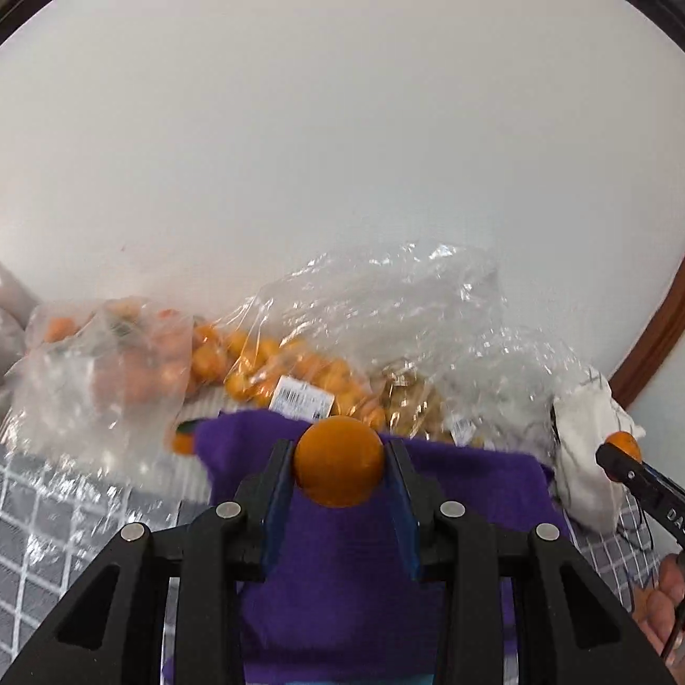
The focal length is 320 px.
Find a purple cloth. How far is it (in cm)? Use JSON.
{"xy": [339, 612], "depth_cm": 18.9}
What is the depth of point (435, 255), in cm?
33.0
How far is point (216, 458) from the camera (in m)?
0.223
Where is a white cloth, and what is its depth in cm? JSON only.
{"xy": [588, 412], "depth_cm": 34.1}
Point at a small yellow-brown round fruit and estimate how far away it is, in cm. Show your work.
Position in the image: (339, 457)
Endpoints: (338, 416), (338, 507)
Span in pixels = 507 − 416 = 91 px
True span ≈ 3.3 cm
Depth = focal length × true span ÷ span in pixels = 320 × 3.3 ÷ 91 = 11.6 cm
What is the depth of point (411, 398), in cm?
34.0
